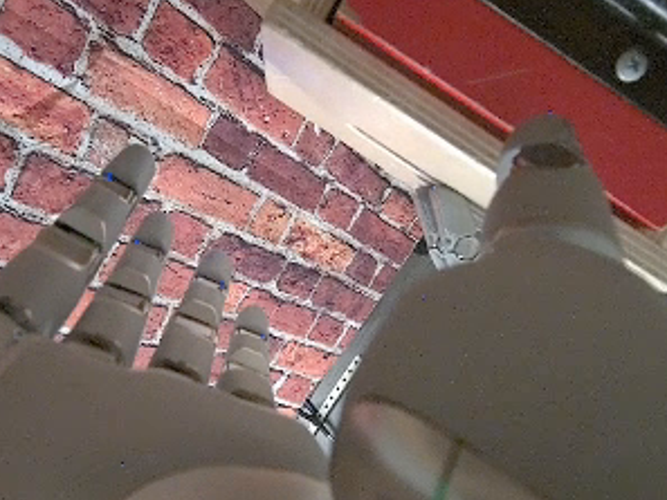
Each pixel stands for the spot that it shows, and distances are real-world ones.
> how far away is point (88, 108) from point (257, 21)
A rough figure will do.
They're about 24 cm apart.
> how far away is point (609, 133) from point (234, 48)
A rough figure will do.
They're about 54 cm apart.
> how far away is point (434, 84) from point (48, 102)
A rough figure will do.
They're about 48 cm apart.
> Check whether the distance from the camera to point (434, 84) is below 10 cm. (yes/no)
no
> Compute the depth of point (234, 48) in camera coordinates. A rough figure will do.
About 62 cm.
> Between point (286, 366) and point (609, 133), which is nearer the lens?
I'd say point (609, 133).
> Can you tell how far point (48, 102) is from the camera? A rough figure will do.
It's 49 cm away.
